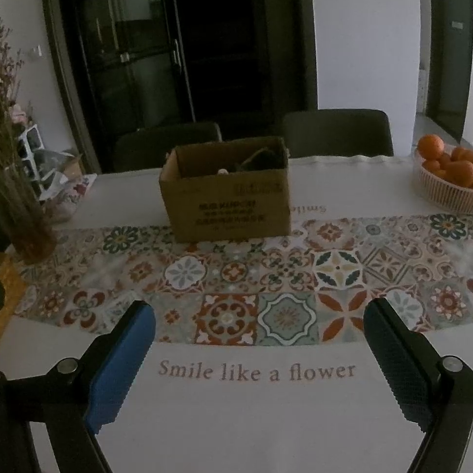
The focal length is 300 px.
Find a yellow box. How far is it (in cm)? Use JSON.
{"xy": [11, 298], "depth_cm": 47.2}
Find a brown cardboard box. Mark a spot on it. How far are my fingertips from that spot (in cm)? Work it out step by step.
Where the fingertips would meet: at (260, 303), depth ≈ 12.9 cm
Brown cardboard box: at (227, 195), depth ≈ 53.6 cm
Ahead = object depth − fingertip depth = 53.6 − 12.9 = 40.7 cm
Right of the fingertips ≈ -5.6 cm
Down from the fingertips ≈ -8.2 cm
Straight-line distance = √(ahead² + right² + down²) = √(40.7² + (-5.6)² + (-8.2)²) = 41.9 cm
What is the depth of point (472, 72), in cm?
210.6
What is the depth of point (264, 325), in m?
0.439
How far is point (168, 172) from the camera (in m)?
0.569
